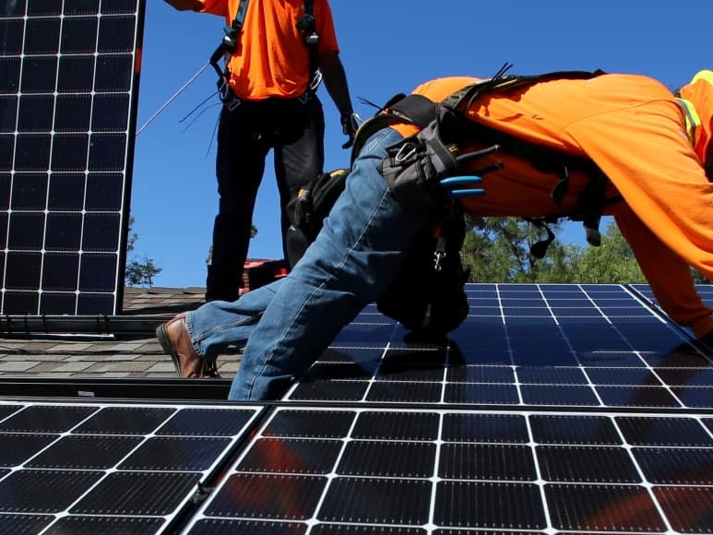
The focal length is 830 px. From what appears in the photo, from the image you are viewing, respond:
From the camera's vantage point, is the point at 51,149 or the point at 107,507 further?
the point at 51,149

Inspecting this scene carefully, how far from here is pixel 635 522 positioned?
5.78 feet

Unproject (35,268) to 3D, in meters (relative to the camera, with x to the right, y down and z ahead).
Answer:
(-2.31, 0.01, 5.98)

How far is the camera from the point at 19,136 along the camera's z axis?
618 centimetres

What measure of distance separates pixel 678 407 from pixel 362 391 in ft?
3.38

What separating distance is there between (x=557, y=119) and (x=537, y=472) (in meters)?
1.53

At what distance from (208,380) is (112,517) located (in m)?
1.33

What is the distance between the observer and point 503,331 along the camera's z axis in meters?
4.12

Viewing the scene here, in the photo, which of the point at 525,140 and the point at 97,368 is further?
the point at 97,368

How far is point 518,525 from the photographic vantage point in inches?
69.0

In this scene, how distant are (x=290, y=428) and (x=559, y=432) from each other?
769 millimetres

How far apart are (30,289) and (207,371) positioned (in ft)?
9.47

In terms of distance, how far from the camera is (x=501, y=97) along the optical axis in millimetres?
3221

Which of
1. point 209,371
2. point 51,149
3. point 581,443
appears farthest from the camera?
point 51,149

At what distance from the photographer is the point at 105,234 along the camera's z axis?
5825 millimetres

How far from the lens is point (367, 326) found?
169 inches

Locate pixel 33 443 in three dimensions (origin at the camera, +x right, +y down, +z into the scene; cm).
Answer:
(-90, 49, 233)

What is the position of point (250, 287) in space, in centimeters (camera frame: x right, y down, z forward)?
(-82, 15, 640)

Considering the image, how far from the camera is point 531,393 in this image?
2852 millimetres

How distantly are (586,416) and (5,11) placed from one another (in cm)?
581

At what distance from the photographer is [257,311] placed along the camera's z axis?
3.59 m

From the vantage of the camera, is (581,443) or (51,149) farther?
(51,149)

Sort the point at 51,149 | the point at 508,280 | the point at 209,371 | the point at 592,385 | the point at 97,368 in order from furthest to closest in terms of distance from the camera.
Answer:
the point at 508,280
the point at 51,149
the point at 97,368
the point at 209,371
the point at 592,385
